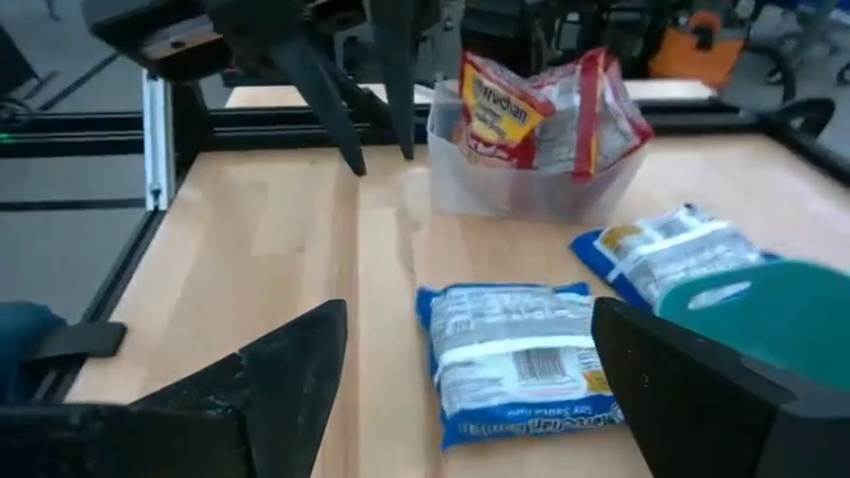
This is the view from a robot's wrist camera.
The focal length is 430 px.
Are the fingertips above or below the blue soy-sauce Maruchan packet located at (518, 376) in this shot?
above

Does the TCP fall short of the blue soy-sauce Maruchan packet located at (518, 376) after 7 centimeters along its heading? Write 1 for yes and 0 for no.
1

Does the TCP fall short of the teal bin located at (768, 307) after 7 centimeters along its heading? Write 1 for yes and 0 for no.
1

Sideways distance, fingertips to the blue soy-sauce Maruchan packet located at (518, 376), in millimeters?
right by 42

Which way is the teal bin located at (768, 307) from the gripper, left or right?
right

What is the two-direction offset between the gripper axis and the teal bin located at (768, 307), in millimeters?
right by 213 and down by 83

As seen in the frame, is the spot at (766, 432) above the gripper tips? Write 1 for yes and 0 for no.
0

